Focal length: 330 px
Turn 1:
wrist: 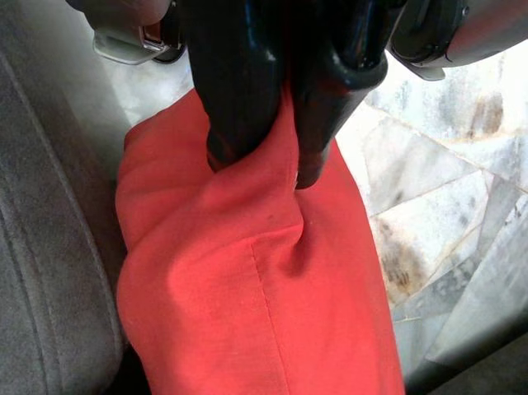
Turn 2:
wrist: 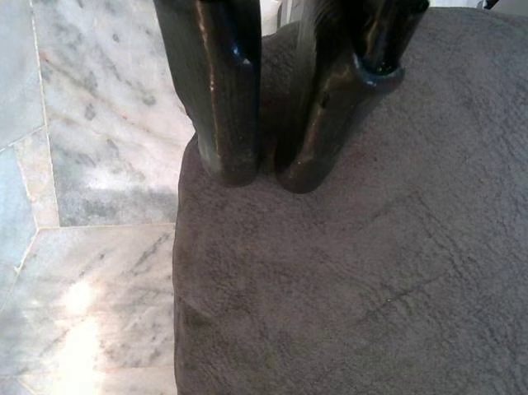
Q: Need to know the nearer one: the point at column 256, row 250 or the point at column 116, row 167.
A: The point at column 256, row 250, it seems.
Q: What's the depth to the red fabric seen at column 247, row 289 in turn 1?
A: I'd estimate 0.081 meters.
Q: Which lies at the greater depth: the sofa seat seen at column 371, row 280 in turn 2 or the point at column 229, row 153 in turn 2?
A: The sofa seat seen at column 371, row 280 in turn 2 is further.
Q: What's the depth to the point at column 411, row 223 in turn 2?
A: That's 0.105 meters.
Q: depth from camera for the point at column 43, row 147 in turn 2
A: Roughly 0.600 meters.
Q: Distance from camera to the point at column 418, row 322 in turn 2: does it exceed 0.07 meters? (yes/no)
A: yes
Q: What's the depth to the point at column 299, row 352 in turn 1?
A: Depth: 0.093 meters.
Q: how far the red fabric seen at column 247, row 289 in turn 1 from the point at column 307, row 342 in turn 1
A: 0.029 meters
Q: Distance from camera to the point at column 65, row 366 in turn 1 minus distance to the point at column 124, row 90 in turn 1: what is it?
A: Around -0.337 meters, I think.
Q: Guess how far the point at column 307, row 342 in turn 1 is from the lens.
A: Roughly 0.095 meters.
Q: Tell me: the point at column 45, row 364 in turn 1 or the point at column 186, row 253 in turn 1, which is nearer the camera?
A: Going with the point at column 186, row 253 in turn 1.
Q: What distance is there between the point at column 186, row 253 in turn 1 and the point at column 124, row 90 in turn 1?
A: I get 0.496 meters.
